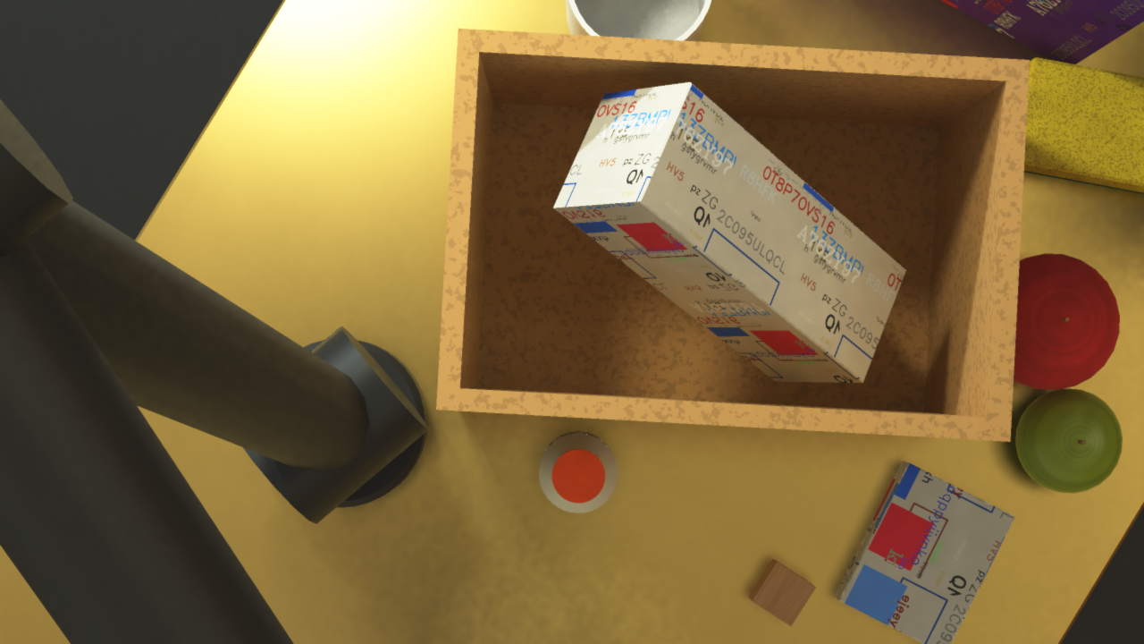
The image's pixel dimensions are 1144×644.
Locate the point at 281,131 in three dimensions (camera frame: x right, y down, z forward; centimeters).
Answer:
(-18.1, -11.8, 141.1)

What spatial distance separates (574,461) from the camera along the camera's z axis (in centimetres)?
127.5

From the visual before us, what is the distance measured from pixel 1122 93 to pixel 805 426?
34.1cm

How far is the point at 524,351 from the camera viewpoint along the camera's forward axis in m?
1.404

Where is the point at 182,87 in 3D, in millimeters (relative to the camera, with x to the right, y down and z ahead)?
(-372, -224, 2175)

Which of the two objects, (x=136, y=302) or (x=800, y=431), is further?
(x=800, y=431)

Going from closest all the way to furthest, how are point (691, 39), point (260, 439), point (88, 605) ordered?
point (88, 605), point (260, 439), point (691, 39)

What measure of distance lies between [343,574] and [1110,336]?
486mm

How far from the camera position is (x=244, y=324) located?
1.003m

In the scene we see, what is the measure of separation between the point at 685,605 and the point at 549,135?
302 millimetres

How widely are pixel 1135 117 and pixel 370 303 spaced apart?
480 mm

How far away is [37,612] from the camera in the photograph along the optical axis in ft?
4.602

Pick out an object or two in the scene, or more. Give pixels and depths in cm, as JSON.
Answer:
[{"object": "block", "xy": [782, 592], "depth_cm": 137.5}]

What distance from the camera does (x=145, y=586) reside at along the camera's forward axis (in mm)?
707

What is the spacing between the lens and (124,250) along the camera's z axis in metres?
0.829

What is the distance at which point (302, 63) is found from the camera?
4.632 feet

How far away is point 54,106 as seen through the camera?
7.133ft

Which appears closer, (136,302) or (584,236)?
(136,302)
